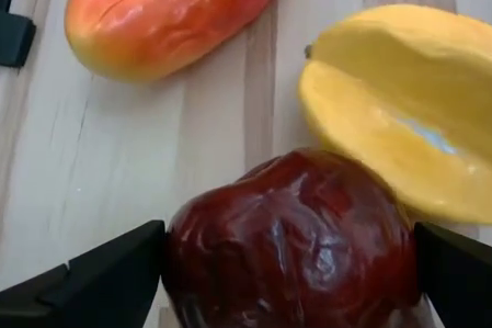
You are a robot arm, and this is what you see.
Closer to the gripper's fingertips: the yellow star fruit near (449, 129) or the orange fruit near (163, 20)?
The yellow star fruit
What is the camera-frame offset (left/right, up/down, forward/back) of the orange fruit near (163, 20) relative to the dark red fruit near (292, 263)? I need it in inches.
Left 1.6 inches; up 3.0 inches; forward 1.9 inches
